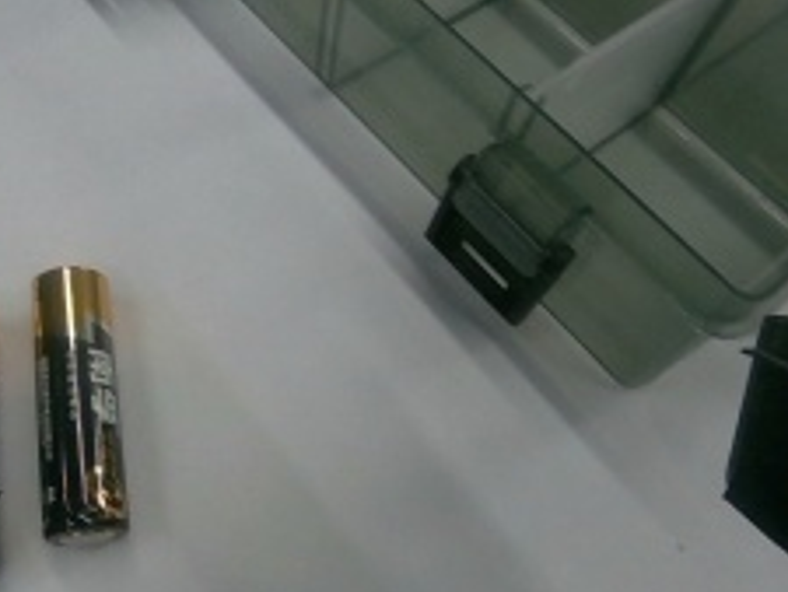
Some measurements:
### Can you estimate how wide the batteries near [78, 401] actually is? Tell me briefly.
To fit around the batteries near [78, 401], the fingers should spread 13 mm.

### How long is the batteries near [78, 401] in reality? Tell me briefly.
The longest side of the batteries near [78, 401] is approximately 48 mm.

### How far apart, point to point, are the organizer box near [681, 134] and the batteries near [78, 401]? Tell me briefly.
distance from the organizer box near [681, 134] to the batteries near [78, 401] is roughly 148 mm

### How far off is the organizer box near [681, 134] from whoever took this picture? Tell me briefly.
The camera is separated from the organizer box near [681, 134] by 177 mm.

